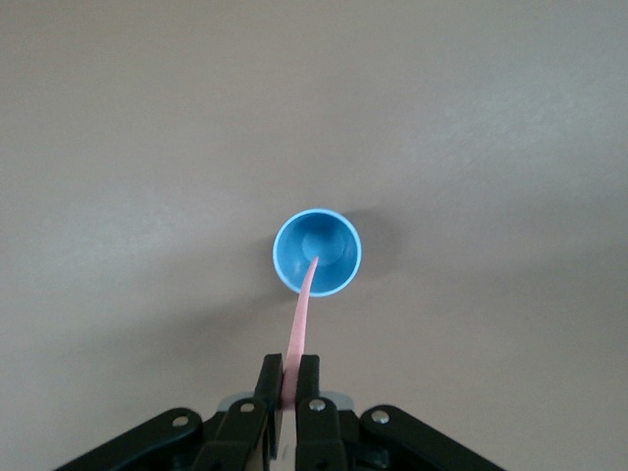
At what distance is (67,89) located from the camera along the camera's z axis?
464 millimetres

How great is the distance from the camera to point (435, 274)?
1.443ft

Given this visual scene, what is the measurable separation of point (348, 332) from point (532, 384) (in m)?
0.221

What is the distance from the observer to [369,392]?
1.491 feet

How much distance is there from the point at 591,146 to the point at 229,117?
411 millimetres

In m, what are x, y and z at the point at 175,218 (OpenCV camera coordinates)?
(-0.172, -0.023, 0.462)

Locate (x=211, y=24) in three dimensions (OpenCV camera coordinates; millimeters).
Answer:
(-124, -252, 445)

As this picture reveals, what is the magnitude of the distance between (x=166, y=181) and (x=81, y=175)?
110 millimetres

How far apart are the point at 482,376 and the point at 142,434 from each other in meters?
0.431

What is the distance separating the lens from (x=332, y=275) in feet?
1.281

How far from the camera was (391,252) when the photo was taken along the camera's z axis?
442 millimetres

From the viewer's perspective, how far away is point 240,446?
3.60 inches

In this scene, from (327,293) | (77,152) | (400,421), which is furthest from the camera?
(77,152)

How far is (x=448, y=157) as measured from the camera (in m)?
0.431

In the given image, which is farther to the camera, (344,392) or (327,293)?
(344,392)

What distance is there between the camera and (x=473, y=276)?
43.6cm

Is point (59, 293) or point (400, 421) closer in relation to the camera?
point (400, 421)
